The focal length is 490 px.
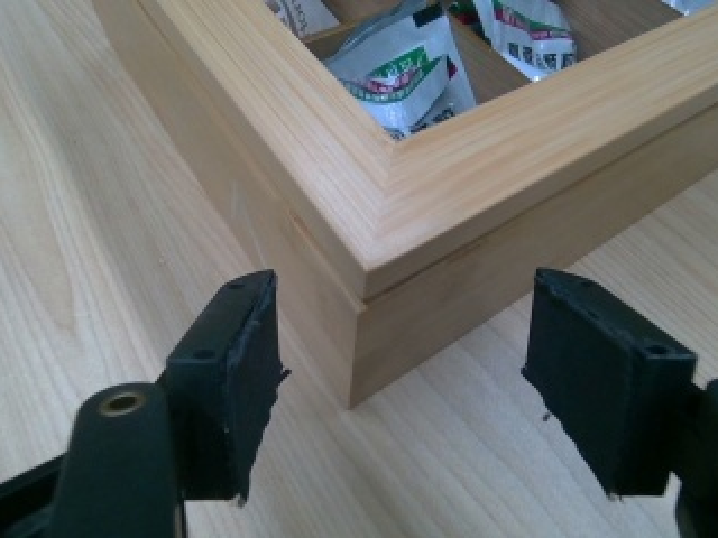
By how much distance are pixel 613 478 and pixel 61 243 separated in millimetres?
200

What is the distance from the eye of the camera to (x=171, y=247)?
19.3 cm

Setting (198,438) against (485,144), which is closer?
(198,438)

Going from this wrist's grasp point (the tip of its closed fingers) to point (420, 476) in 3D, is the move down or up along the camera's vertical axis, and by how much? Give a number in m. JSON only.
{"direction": "down", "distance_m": 0.059}

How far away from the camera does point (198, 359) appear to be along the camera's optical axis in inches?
2.61

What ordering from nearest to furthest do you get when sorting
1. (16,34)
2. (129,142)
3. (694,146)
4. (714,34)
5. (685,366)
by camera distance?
1. (685,366)
2. (714,34)
3. (694,146)
4. (129,142)
5. (16,34)

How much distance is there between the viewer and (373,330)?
0.383 feet

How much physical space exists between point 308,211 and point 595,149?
6.7cm

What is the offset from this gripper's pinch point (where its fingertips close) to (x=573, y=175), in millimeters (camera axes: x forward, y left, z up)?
(2, -41, 29)

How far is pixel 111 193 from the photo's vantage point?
20.5 cm

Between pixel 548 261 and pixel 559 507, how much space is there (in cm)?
8.0

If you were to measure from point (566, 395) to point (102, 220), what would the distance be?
185 mm

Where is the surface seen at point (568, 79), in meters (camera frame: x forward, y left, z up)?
(0.123, -0.053, 0.048)

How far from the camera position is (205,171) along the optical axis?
0.187 meters

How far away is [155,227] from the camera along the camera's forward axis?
0.649 feet

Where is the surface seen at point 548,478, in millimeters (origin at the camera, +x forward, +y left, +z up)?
(156, -61, -68)

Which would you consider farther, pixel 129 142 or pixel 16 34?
pixel 16 34

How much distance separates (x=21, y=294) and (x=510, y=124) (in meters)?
0.179

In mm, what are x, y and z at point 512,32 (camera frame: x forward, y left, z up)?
(161, -51, 79)

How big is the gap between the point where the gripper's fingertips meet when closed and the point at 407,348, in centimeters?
3.9

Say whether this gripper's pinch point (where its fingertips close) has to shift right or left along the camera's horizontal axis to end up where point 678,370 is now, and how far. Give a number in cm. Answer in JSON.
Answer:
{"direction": "right", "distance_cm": 3.4}

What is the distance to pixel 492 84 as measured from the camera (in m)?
0.145

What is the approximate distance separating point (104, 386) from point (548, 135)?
0.156 meters

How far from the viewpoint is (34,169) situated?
0.210m

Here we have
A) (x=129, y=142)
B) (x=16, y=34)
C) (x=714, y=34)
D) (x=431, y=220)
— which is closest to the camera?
(x=431, y=220)

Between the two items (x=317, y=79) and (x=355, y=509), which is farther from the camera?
(x=355, y=509)

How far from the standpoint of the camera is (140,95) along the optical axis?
237 mm
